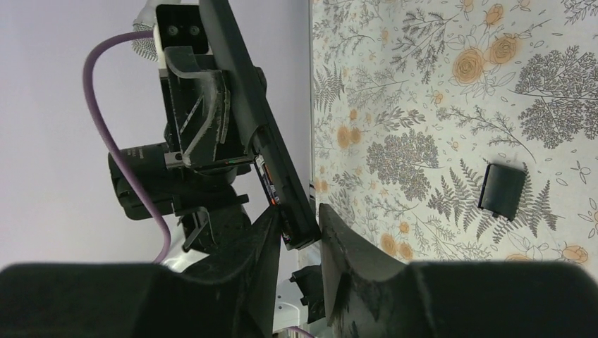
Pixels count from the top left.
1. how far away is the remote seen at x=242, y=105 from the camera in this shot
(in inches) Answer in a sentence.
The remote seen at x=242, y=105 lies at roughly 5.7 in from the camera.
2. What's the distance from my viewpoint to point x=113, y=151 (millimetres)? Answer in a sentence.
Point x=113, y=151 sits 271 mm from the camera.
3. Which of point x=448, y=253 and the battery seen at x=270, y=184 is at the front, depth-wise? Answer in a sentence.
Weighing point x=448, y=253 against the battery seen at x=270, y=184 for camera distance, the nearer is the battery seen at x=270, y=184.
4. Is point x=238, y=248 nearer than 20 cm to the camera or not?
yes
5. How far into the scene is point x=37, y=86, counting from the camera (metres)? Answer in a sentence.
Point x=37, y=86 lies at roughly 0.548 m from the camera.
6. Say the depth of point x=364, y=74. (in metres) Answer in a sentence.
The depth of point x=364, y=74 is 0.520 m.
